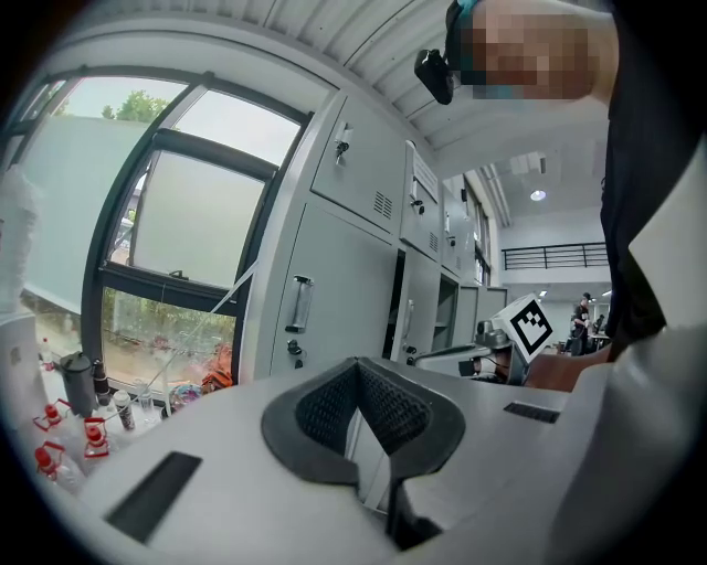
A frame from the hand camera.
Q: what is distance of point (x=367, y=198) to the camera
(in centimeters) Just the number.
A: 42.2
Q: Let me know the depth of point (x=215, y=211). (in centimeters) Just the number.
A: 75.7
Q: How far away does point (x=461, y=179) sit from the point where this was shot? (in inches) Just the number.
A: 97.8
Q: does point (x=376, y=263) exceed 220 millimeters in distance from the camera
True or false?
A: True.
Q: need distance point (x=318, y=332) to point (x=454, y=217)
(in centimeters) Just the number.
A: 91.0
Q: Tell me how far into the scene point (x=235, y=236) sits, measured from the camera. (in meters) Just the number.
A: 0.830
